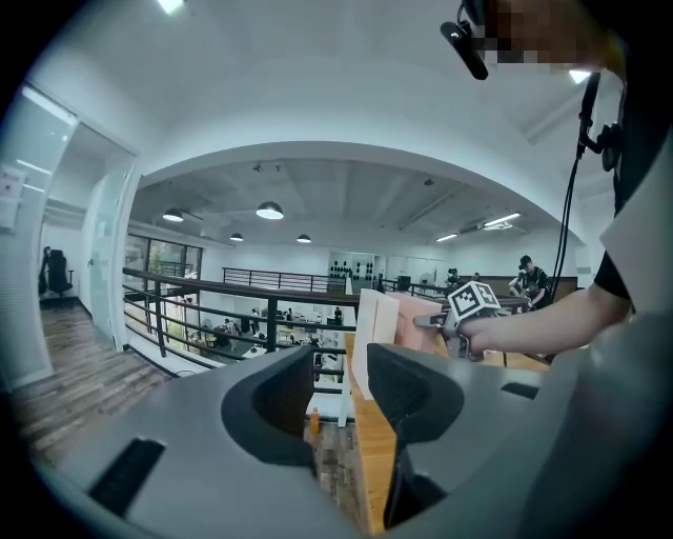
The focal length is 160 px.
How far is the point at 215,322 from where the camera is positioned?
6172mm

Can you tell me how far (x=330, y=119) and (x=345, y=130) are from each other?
18.4 cm

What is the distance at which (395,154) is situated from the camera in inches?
43.25

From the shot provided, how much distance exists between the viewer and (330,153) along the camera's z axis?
1171mm

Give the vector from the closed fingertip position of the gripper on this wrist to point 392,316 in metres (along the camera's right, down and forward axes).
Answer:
(0.139, 0.078, 0.291)

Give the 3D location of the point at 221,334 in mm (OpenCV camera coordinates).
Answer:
(-950, 550, 1073)

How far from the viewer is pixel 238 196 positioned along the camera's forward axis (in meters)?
4.210

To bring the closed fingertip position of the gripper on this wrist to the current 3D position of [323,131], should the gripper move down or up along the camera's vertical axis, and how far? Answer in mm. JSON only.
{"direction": "up", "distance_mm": 1148}

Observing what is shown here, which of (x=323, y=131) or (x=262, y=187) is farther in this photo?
(x=262, y=187)

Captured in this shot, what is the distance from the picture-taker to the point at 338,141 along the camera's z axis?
40.98 inches

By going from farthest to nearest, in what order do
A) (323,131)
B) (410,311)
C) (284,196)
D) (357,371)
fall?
(284,196) → (323,131) → (357,371) → (410,311)

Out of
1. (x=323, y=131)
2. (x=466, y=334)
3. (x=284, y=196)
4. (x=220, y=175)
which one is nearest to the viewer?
(x=466, y=334)

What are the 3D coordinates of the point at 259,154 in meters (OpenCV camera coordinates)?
(-0.695, -1.000, 1.150)

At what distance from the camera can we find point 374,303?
1.407 ft

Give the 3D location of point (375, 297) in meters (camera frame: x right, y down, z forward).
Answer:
(0.108, 0.086, 0.439)

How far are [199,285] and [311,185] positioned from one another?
3878mm

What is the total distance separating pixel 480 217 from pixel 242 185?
738.7 centimetres

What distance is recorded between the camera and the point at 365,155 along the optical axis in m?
1.164

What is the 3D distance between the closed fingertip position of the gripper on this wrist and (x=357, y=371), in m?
0.511

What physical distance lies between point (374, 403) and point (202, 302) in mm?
8199

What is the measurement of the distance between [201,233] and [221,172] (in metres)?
1.920

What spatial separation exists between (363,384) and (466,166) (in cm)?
177.6

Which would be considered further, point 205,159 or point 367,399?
point 205,159

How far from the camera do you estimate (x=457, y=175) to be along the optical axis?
116.5 centimetres

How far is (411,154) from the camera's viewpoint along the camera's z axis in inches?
41.87

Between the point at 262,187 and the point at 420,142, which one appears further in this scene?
the point at 262,187

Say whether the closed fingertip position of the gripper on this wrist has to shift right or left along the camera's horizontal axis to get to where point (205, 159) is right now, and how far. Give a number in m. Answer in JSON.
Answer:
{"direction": "left", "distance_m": 1.283}
